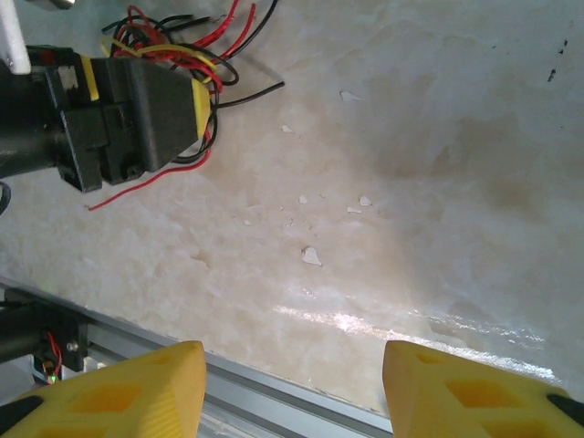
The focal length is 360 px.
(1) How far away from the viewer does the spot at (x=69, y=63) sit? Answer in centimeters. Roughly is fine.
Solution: approx. 18 cm
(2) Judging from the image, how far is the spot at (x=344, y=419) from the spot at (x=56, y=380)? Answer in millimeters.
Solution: approx. 407 mm
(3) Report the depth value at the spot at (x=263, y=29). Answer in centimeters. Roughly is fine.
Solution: approx. 27 cm
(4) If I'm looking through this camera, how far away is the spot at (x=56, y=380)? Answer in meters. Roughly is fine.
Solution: approx. 0.46 m
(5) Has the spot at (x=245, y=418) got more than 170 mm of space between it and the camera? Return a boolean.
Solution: true
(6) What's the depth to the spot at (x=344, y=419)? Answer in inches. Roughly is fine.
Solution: approx. 10 in
